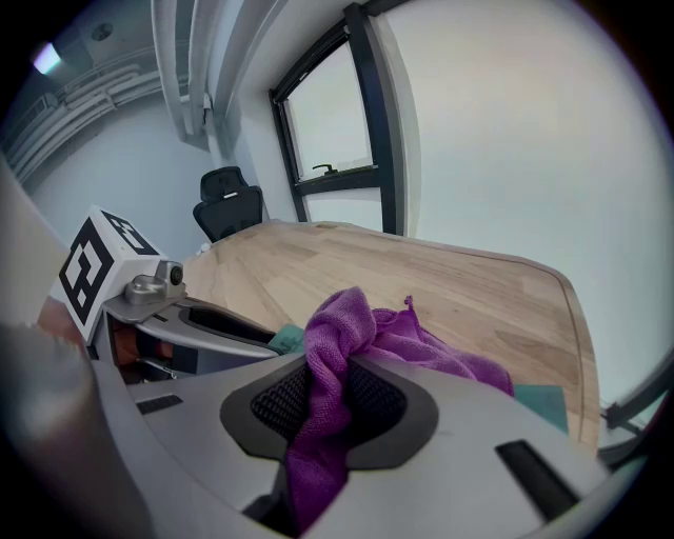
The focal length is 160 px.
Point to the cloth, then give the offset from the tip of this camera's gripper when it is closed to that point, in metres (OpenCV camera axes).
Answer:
(335,352), offset (0.008, -0.005, -0.017)

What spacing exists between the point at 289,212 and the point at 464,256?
1333 mm

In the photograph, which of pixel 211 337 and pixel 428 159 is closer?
pixel 211 337

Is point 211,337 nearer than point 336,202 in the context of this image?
Yes

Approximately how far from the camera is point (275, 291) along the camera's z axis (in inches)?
10.96

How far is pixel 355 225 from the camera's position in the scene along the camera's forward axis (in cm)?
51.0

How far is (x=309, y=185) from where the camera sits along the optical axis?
1110mm

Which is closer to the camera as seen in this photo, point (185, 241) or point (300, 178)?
point (300, 178)

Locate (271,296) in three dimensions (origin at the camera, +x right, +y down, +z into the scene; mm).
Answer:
(-109, 41, 266)

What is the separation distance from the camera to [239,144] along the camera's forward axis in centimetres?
103.6

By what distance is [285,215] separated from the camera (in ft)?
4.270

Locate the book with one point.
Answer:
[544, 402]

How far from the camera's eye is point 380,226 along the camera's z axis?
82.3cm

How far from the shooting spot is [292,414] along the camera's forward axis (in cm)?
7.1

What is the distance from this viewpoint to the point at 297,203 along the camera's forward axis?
1306 mm

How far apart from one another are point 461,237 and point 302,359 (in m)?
0.767

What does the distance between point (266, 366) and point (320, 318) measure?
4.3 cm

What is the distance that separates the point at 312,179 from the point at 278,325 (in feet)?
3.704

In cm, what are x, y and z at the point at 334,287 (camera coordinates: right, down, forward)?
(0.1, 2.4, 25.3)
